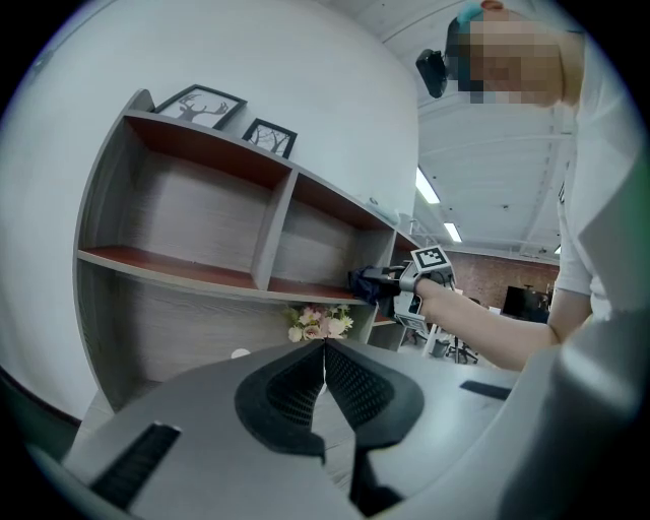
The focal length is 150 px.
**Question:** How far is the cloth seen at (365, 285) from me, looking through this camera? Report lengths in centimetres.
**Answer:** about 35.7 centimeters

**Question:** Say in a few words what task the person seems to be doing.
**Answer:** Wiping or tidying a shelf

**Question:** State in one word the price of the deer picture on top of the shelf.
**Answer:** Unknown

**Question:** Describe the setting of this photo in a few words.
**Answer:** Indoor room, likely an office

